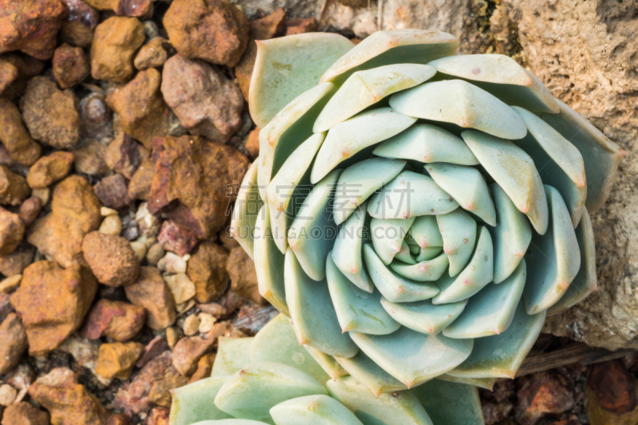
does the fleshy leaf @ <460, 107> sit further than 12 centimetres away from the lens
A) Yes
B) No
A
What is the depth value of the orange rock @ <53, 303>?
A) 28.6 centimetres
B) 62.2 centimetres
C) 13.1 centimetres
A
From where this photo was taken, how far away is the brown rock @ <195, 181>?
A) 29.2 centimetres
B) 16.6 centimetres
A
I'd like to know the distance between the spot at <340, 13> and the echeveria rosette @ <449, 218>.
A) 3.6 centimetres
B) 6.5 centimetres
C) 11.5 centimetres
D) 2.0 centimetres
C
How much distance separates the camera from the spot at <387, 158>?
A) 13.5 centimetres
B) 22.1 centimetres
B
